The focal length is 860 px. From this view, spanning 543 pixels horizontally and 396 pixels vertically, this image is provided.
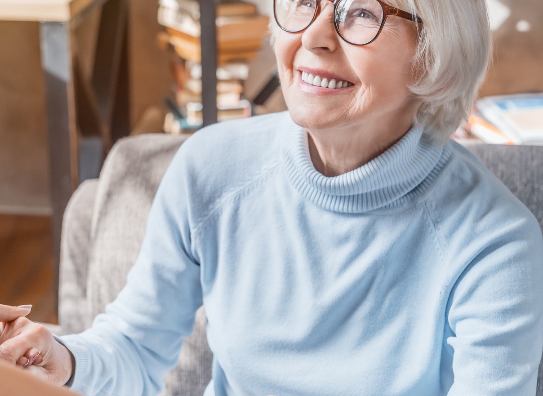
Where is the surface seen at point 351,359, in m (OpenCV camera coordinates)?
(0.10, 0.20, 1.04)

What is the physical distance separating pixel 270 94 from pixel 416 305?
1.74 metres

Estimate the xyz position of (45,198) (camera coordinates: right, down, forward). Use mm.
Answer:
(-791, 2, 2978)

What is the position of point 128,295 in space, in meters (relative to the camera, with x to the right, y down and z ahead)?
(-0.19, 0.13, 1.13)

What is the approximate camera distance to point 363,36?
98 cm

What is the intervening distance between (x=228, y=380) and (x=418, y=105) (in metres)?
0.44

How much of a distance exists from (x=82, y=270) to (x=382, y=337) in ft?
1.87

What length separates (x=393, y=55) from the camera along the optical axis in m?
0.99

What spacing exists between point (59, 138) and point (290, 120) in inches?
44.1

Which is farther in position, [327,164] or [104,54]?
[104,54]

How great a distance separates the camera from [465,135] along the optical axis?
2.10 meters

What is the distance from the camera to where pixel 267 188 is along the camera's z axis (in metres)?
1.11

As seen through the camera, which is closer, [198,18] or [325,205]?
[325,205]

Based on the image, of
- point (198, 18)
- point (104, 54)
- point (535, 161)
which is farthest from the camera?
point (104, 54)

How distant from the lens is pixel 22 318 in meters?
0.97

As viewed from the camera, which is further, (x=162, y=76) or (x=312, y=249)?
(x=162, y=76)

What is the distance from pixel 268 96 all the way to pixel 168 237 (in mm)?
1627

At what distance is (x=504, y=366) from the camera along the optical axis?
3.10 feet

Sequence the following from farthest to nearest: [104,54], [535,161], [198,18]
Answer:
[104,54] → [198,18] → [535,161]

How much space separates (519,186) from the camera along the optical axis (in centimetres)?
124

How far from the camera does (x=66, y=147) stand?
2.12m

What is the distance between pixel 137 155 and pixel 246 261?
14.3 inches

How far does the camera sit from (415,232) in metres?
1.03
